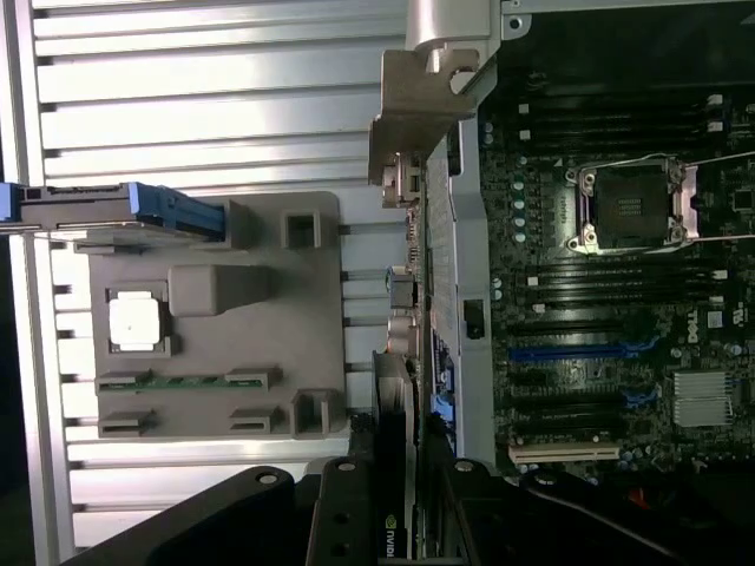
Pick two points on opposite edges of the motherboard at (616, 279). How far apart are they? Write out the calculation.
True span ≈ 31.0 cm
Edge pixels: (616, 92), (616, 473)
Span in pixels = 473 − 92 = 381 px
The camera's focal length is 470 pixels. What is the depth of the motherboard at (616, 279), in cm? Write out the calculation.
Distance from the camera = focal length × true span ÷ span in pixels = 470 × 31.0 ÷ 381 = 38.2 cm
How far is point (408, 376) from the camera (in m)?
0.142
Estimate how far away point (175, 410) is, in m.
0.402
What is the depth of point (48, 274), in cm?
40.8
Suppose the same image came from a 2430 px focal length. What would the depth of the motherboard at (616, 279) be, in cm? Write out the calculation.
Distance from the camera = focal length × true span ÷ span in pixels = 2430 × 31.0 ÷ 381 = 197.7 cm
